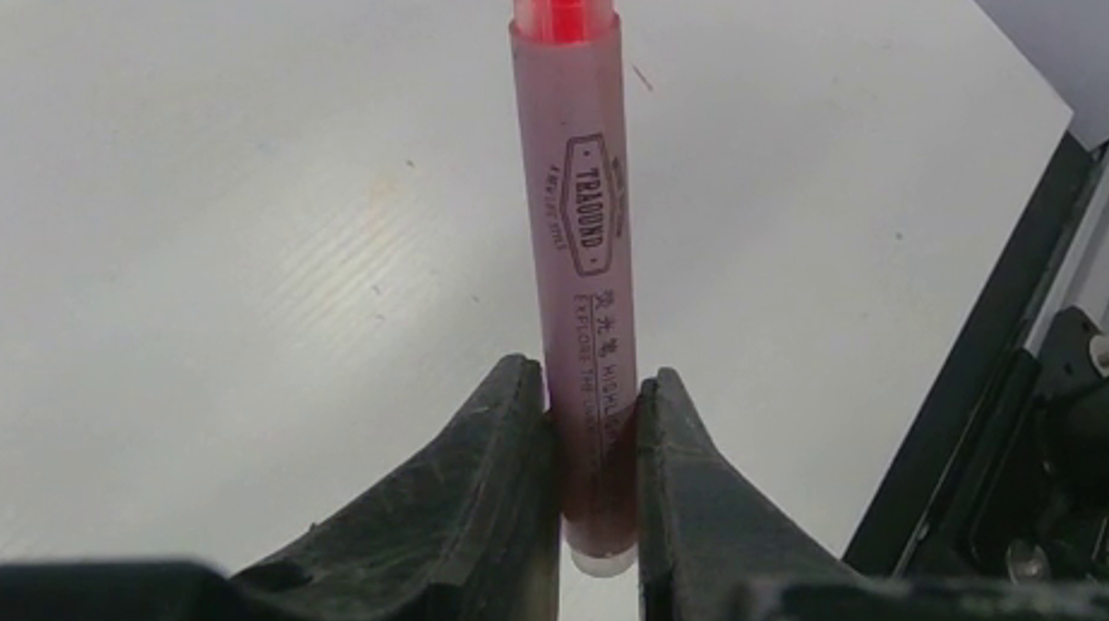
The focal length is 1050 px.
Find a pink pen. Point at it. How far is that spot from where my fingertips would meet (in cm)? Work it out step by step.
Where the fingertips would meet: at (600, 381), depth ≈ 14.9 cm
Pink pen: at (565, 25), depth ≈ 9.9 cm
Ahead = object depth - fingertip depth = 9.9 - 14.9 = -5.0 cm
Right of the fingertips ≈ -0.2 cm
Down from the fingertips ≈ -4.0 cm
Straight-line distance = √(ahead² + right² + down²) = √((-5.0)² + (-0.2)² + (-4.0)²) = 6.4 cm
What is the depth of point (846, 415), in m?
0.483
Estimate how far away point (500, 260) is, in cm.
41.8
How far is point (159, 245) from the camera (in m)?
0.348
